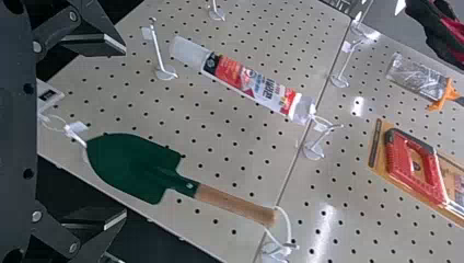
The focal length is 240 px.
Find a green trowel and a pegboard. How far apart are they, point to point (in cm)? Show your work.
Green trowel: pixel (134, 163), depth ~ 24.8 cm
Pegboard: pixel (234, 139), depth ~ 38.2 cm
Gap across the image ~ 10.7 cm
Depth gap = 38.2 - 24.8 = 13.4 cm
Straight-line distance = sqrt(gap across the image**2 + depth gap**2) = sqrt(10.7**2 + 13.4**2) = 17.1 cm
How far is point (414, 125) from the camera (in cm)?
46.6
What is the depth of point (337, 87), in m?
0.472
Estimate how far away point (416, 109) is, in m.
0.487
